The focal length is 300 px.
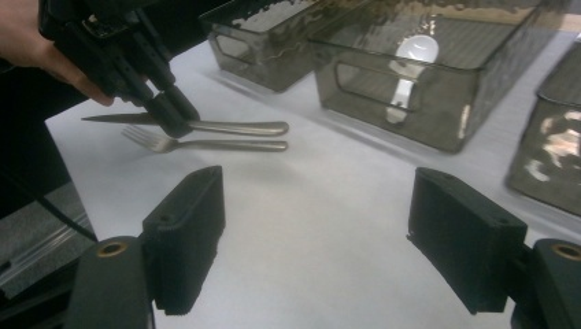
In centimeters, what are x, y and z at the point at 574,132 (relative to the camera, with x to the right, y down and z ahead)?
(15.1, -1.7, 15.8)

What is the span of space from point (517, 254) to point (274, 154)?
0.235m

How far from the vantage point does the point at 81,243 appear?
1181mm

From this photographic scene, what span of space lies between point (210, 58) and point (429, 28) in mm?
332

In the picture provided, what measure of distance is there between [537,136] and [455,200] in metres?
0.142

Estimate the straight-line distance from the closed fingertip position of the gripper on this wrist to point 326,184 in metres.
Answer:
0.139

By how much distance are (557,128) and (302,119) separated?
0.682 ft

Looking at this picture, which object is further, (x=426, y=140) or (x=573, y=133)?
(x=426, y=140)

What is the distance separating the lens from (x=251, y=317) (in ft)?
0.610

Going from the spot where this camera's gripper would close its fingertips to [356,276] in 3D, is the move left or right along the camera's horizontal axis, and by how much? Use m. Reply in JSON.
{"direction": "right", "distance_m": 0.034}

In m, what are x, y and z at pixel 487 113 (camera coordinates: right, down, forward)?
(0.169, -0.044, 0.254)

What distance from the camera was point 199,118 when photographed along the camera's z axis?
0.282 m

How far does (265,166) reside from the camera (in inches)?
11.04

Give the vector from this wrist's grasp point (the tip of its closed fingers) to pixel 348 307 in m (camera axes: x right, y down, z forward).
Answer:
(0.026, 0.079, 0.065)

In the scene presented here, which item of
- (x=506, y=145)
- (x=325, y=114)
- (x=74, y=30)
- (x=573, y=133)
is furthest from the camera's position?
(x=325, y=114)

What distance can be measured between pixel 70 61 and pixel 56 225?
4.537 feet

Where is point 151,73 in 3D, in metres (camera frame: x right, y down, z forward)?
(-0.126, -0.083, 0.270)

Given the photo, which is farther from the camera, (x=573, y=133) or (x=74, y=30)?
(x=74, y=30)

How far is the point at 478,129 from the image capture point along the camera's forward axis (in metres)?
0.257

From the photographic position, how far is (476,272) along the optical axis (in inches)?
2.80

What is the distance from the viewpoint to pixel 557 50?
1.025ft

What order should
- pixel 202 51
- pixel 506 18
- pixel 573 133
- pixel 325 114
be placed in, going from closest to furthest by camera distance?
pixel 573 133, pixel 325 114, pixel 506 18, pixel 202 51

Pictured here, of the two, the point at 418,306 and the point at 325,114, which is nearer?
the point at 418,306

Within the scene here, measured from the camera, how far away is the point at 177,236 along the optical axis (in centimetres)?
6.5

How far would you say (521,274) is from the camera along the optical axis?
0.064 m

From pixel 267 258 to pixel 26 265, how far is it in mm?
1426

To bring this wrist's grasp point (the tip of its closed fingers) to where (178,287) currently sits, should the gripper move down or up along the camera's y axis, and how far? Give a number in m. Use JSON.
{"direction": "down", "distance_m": 0.022}
